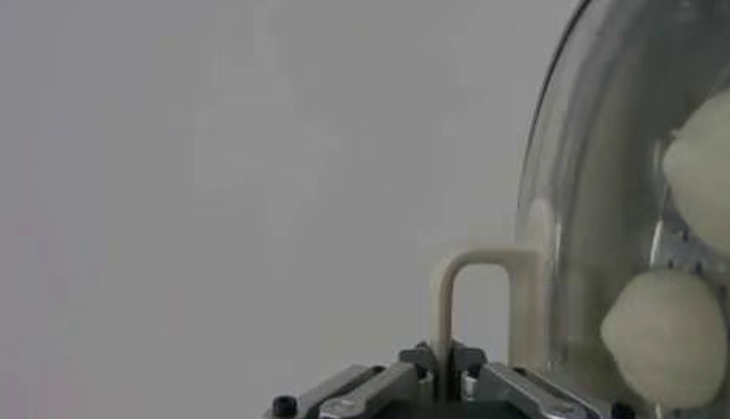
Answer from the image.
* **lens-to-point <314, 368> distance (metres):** 0.530
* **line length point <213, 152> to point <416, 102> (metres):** 0.212
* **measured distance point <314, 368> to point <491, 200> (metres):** 0.249
